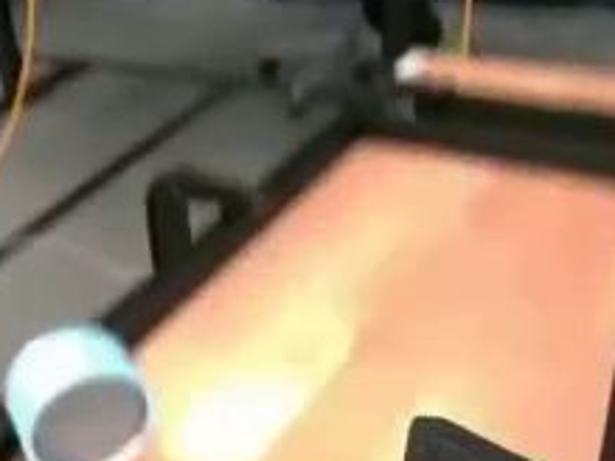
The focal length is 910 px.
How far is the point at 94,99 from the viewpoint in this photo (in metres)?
2.99

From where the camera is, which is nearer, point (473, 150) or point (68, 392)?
point (68, 392)

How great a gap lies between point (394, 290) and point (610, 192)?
0.571 ft

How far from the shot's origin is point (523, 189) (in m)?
0.63

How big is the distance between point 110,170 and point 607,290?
213.2 cm

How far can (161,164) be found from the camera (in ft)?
8.35

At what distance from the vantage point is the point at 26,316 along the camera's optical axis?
1.93 m

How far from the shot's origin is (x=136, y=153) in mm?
2608

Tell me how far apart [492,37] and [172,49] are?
106.6 cm

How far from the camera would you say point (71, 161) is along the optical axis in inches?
102.05

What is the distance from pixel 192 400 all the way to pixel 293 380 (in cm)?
5.2

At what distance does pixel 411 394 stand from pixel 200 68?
9.202 ft

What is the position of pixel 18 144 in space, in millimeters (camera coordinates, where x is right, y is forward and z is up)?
(-888, 2710, 267)

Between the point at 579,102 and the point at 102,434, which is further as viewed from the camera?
the point at 579,102

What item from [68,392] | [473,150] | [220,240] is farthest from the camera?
[473,150]

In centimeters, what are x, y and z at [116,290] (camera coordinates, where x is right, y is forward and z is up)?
(-42.9, 199.9, -13.5)

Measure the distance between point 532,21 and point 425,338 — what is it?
2982mm

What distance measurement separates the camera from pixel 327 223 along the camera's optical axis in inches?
23.54

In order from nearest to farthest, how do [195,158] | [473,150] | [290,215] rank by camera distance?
[290,215]
[473,150]
[195,158]

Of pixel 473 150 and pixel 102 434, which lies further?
pixel 473 150

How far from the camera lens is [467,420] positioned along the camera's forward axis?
441mm

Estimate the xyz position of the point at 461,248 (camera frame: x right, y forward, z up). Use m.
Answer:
(0.086, 0.567, -0.012)

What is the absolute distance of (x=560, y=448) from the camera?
16.72 inches
